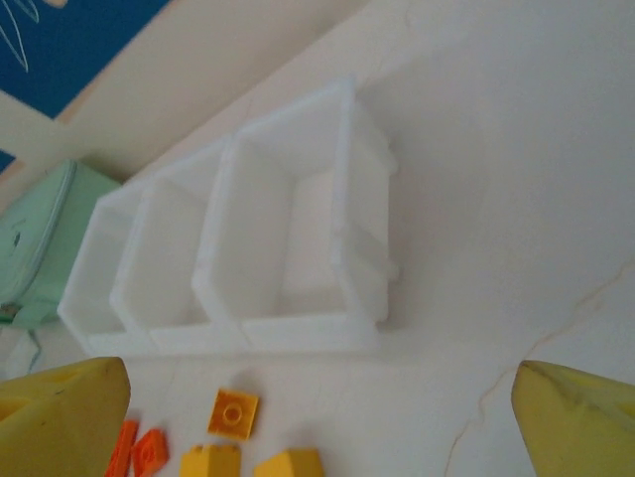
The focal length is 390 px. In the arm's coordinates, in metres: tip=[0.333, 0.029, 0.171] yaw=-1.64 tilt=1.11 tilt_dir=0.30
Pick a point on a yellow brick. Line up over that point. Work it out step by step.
Yellow brick: pixel (210, 461)
Where the gripper would land: (493, 423)
Gap right in the picture ≈ -0.187 m
Gap up in the picture ≈ -0.019 m
Picture right, in the arm's axes = (cos(yaw), sin(yaw)) = (cos(-1.64), sin(-1.64)) = (-0.069, -0.998)
Picture up, in the arm's axes = (-sin(yaw), cos(yaw)) = (0.998, -0.069)
Move = gap right · picture right + gap up · picture up = -0.187 · (-0.069, -0.998) + (-0.019) · (0.998, -0.069) = (-0.006, 0.188) m
Goal = tip + move = (0.333, 0.029) + (-0.006, 0.188) = (0.327, 0.217) m
Length of the move = √((-0.006)² + 0.188²) = 0.188 m
Lined up before the move (within 0.02 m)? 0.188 ≥ 0.02, so no
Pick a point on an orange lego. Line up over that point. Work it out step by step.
Orange lego: pixel (232, 417)
Where the gripper would land: (493, 423)
Gap right in the picture ≈ -0.183 m
Gap up in the picture ≈ 0.010 m
Picture right, in the arm's axes = (cos(yaw), sin(yaw)) = (cos(-1.64), sin(-1.64)) = (-0.069, -0.998)
Picture up, in the arm's axes = (-sin(yaw), cos(yaw)) = (0.998, -0.069)
Move = gap right · picture right + gap up · picture up = -0.183 · (-0.069, -0.998) + 0.010 · (0.998, -0.069) = (0.023, 0.182) m
Goal = tip + move = (0.333, 0.029) + (0.023, 0.182) = (0.356, 0.211) m
Length of the move = √(0.023² + 0.182²) = 0.183 m
Lined up before the move (within 0.02 m)? 0.183 ≥ 0.02, so no
